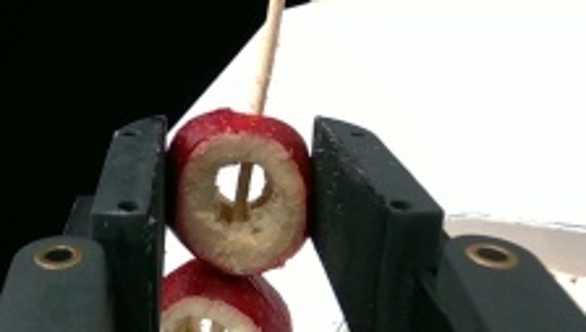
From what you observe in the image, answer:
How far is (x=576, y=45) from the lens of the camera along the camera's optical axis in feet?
0.98

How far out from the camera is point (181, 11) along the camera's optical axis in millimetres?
1402

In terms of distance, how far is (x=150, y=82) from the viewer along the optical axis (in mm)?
1362

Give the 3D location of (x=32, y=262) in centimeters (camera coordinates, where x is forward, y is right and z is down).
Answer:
(6.4, -3.1, 1.2)

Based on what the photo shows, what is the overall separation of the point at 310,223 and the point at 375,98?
0.923ft

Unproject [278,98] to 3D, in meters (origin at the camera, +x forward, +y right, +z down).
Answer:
(0.456, -0.013, -0.054)

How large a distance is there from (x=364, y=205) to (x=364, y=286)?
0.037 ft

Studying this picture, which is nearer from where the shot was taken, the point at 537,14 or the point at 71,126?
the point at 537,14

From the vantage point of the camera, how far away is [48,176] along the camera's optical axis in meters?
1.21

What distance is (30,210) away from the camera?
1.19m

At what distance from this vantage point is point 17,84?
1.15m

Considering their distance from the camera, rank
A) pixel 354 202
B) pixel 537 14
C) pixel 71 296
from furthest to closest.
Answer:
1. pixel 537 14
2. pixel 354 202
3. pixel 71 296

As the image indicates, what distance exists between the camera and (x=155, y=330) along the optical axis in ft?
0.25

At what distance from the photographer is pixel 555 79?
0.949ft

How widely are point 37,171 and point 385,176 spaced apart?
125.1 cm

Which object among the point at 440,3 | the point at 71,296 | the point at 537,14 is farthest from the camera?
the point at 440,3

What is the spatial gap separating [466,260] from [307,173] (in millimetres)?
30

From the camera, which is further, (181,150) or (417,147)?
(417,147)

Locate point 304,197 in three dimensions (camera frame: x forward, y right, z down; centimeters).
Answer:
(9.5, 0.1, 0.5)

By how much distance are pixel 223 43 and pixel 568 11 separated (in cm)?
124.1

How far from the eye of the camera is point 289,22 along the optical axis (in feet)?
1.89

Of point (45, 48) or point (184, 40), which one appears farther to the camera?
point (184, 40)

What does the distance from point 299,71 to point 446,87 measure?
16.1 centimetres
